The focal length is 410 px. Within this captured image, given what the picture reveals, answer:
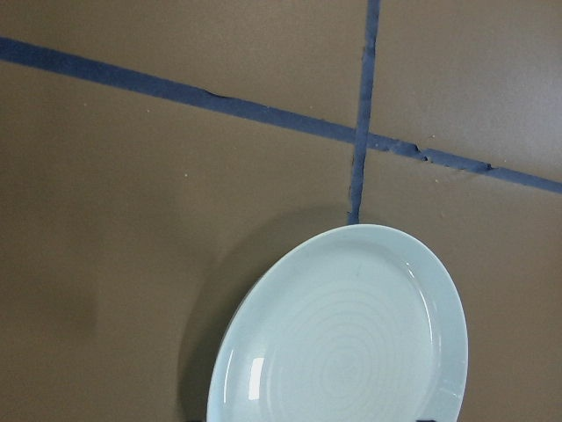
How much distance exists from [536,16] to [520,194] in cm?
15.5

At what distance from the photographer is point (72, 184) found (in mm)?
186

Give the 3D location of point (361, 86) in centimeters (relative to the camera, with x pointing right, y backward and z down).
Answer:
(5.1, -26.2, -8.1)

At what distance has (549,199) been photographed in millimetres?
363

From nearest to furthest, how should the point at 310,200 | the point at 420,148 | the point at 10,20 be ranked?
the point at 10,20 < the point at 310,200 < the point at 420,148

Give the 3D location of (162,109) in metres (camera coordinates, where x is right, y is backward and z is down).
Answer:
(-0.059, -0.204, -0.052)

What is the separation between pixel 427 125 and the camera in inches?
11.42

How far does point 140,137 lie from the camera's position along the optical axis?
19.9cm

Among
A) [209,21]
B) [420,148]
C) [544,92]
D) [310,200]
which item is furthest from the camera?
[544,92]

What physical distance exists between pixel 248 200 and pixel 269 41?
0.091m

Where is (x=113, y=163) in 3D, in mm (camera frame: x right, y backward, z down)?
(-80, -194, -24)

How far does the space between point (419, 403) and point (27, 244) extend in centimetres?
26.2

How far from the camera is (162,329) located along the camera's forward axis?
0.206 meters

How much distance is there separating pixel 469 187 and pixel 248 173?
18.4cm

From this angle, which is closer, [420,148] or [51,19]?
[51,19]

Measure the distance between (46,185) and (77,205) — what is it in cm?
1.5

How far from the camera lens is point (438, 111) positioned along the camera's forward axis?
295 millimetres

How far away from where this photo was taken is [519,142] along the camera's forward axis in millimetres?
341

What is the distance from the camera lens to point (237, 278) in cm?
22.5

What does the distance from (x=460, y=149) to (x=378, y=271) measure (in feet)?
0.393

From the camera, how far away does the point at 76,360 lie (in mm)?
188

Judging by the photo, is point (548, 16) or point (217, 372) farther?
point (548, 16)

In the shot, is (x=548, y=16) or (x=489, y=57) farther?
(x=548, y=16)
